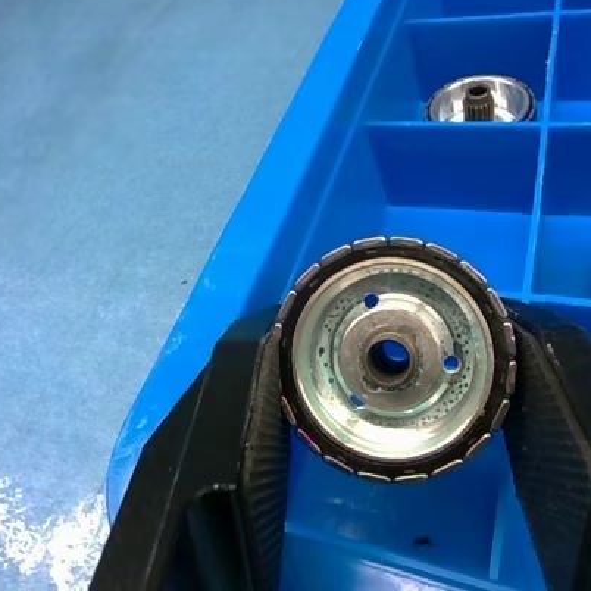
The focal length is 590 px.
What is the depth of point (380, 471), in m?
0.086
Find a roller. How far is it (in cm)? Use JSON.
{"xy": [397, 356], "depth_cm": 9.5}
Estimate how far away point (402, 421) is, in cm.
8.9
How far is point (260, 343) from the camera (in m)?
0.088
